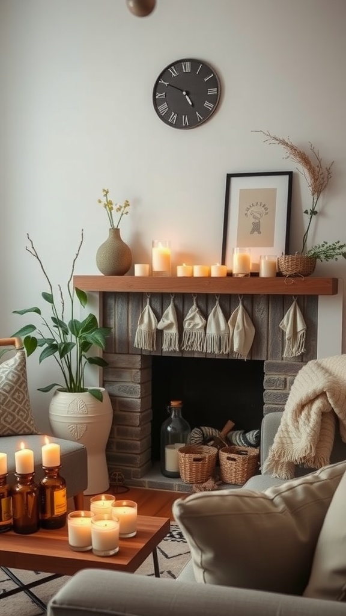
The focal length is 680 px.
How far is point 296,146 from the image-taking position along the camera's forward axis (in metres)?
3.48

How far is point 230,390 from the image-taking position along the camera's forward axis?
386cm

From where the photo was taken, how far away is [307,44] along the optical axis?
136 inches

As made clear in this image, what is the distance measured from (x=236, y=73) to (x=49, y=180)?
3.93 feet

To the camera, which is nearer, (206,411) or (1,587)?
(1,587)

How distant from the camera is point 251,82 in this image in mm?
3539

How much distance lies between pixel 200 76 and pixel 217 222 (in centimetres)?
77

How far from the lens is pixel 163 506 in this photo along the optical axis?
342 cm

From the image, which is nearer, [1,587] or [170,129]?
[1,587]

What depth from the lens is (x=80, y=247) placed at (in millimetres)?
3836

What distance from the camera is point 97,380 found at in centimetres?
378

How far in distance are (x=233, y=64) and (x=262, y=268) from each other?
43.3 inches

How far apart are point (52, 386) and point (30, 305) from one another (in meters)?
0.58

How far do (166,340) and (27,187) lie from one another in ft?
4.01

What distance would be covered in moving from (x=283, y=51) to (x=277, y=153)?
0.52 metres

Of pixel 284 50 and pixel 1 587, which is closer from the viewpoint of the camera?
pixel 1 587

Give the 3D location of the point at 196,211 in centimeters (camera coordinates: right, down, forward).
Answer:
(13, -52, 366)

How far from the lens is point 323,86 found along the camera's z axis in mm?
3436

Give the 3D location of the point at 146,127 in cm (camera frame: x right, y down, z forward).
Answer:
(-14, -99, 372)

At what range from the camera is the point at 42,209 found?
12.9 ft

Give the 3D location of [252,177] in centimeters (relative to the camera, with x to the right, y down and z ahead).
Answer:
(41, -68, 354)
